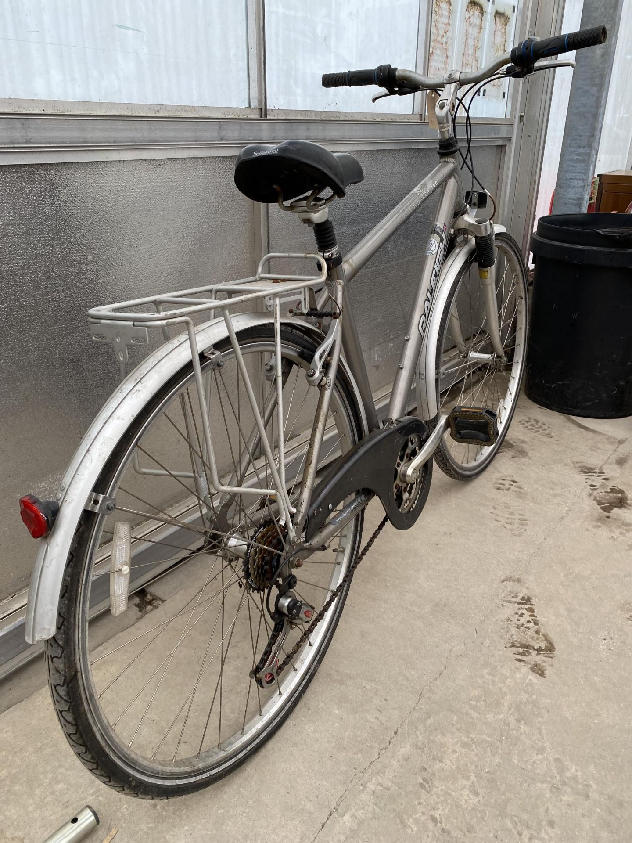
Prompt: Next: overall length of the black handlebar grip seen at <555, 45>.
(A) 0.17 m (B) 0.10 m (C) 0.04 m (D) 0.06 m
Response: A

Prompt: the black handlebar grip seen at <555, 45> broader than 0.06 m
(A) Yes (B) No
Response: B

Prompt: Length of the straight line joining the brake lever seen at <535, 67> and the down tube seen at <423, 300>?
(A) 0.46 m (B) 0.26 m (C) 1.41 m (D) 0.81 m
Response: A

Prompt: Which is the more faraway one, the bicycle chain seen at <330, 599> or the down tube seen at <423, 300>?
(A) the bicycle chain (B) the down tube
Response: B

